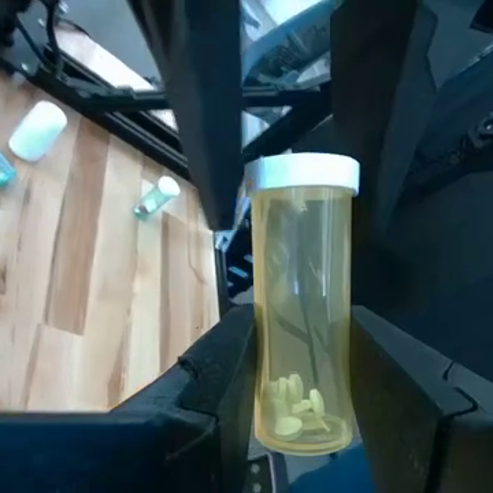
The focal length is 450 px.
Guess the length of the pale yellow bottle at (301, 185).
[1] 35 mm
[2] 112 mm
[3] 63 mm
3
